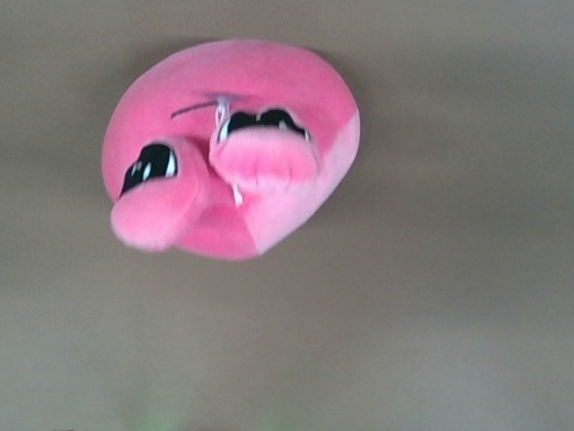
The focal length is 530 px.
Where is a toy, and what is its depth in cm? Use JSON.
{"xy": [233, 138], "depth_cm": 25.7}
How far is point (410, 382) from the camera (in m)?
0.610
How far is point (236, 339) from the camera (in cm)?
56.8
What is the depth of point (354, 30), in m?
0.398
